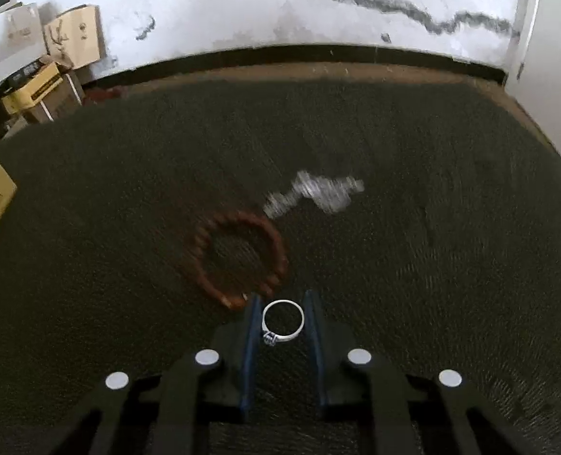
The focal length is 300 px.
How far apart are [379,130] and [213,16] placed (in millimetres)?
1348

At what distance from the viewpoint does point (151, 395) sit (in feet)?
0.214

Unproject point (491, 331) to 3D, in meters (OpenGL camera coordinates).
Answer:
(0.129, -0.064, -0.138)

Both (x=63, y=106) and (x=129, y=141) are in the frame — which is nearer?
(x=129, y=141)

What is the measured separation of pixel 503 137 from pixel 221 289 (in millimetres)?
322

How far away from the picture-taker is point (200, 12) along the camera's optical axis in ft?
3.643

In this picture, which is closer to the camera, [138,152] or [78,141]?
[138,152]

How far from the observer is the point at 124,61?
1.285 metres

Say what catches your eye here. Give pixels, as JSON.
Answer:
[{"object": "silver chain", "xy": [315, 192]}, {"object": "red bead bracelet", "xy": [237, 256]}, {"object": "silver ring", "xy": [283, 320]}]

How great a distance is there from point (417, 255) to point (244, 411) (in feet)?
0.495

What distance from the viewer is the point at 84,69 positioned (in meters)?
1.278

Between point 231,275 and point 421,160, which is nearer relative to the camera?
point 231,275

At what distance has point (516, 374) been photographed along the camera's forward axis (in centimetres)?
11.9

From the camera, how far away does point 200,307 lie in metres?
0.166

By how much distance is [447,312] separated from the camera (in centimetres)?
15.1

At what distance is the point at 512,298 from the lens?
148 mm

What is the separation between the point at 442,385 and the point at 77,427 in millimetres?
93

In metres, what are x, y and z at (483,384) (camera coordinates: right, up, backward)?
(0.116, -0.090, -0.121)
